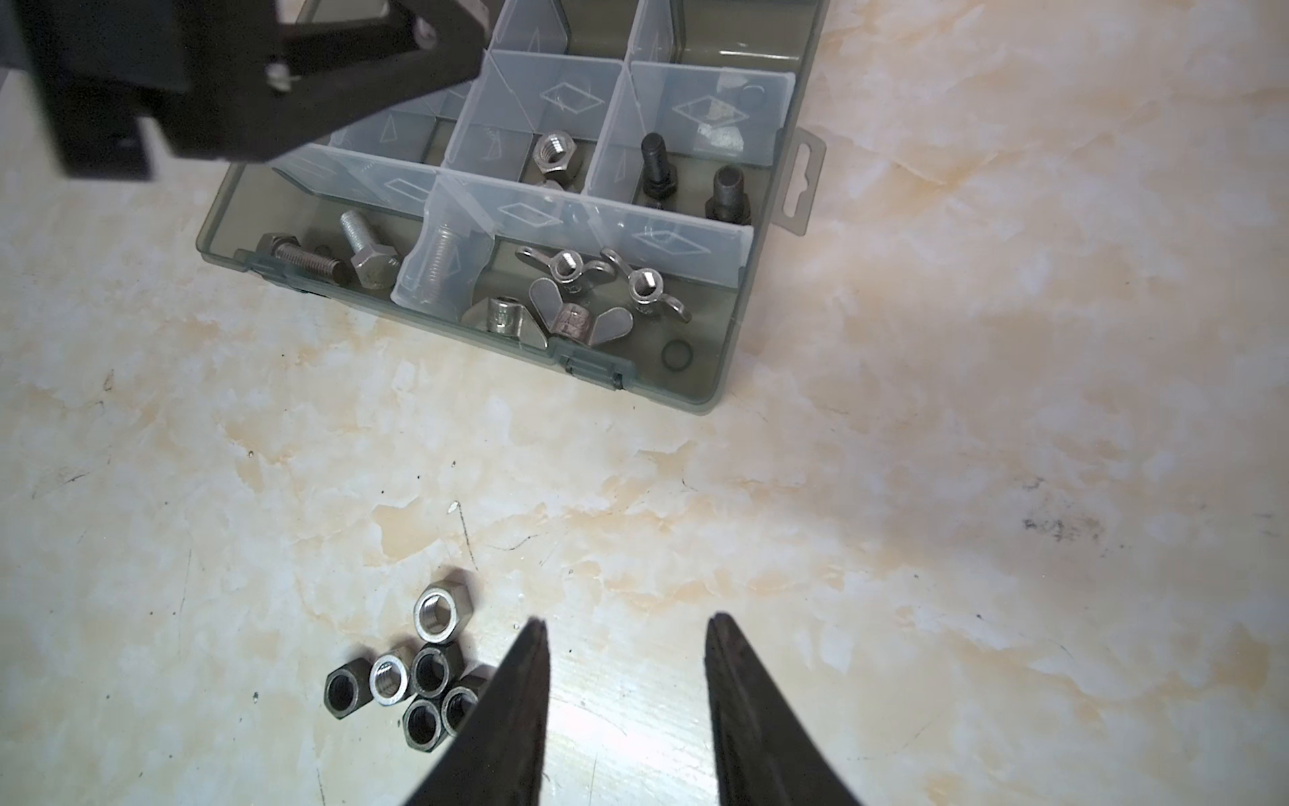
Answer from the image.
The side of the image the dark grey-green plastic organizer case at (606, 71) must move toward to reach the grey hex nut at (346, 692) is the left.
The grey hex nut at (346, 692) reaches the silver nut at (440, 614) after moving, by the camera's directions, 0.05 meters to the right, 0.04 meters up and 0.00 meters forward.
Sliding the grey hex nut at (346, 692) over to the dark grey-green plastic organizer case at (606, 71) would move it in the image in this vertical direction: up.
